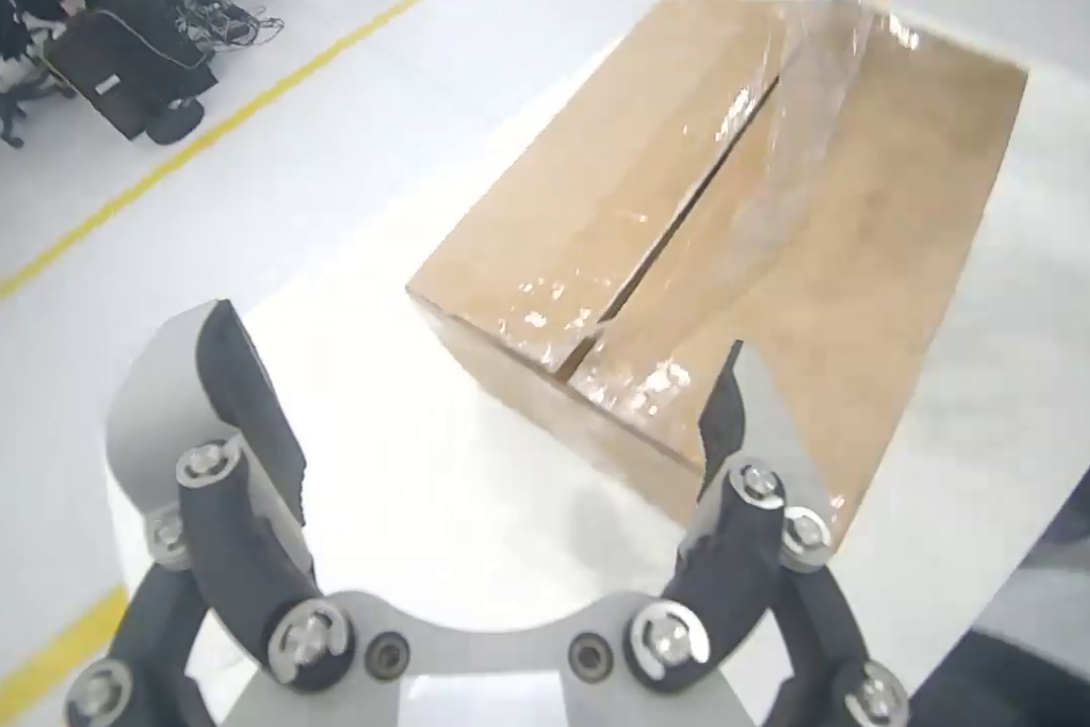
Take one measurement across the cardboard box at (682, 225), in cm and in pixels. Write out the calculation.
Real span ≈ 22.7 cm
Edge pixels: (519, 158), (935, 330)
Apparent span = sqrt((935 - 519)^2 + (330 - 158)^2) = 450 px
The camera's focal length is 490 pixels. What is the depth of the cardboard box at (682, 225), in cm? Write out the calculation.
Depth = focal length * real span / apparent span = 490 * 22.7 / 450 = 24.7 cm
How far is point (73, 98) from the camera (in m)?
2.34
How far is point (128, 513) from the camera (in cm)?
44.3
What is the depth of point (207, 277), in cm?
147.7
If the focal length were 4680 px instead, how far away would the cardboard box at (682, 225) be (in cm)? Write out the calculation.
Depth = focal length * real span / apparent span = 4680 * 22.7 / 450 = 236.1 cm
